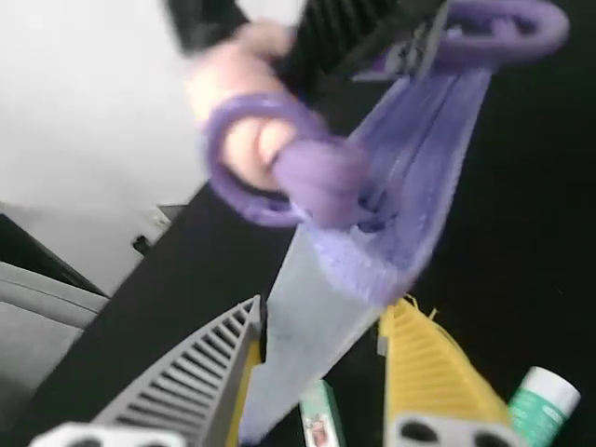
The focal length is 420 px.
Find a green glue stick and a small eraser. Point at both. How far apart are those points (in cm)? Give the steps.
Green glue stick: at (545, 401), depth ≈ 19.3 cm
Small eraser: at (318, 420), depth ≈ 24.6 cm
Offset in the image plane ≈ 10.5 cm
Depth offset = 24.6 − 19.3 = 5.3 cm
Distance = √(offset in the image plane² + depth offset²) = √(10.5² + 5.3²) = 11.8 cm
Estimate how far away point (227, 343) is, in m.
0.106
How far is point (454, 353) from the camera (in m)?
0.105
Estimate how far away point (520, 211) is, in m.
0.285
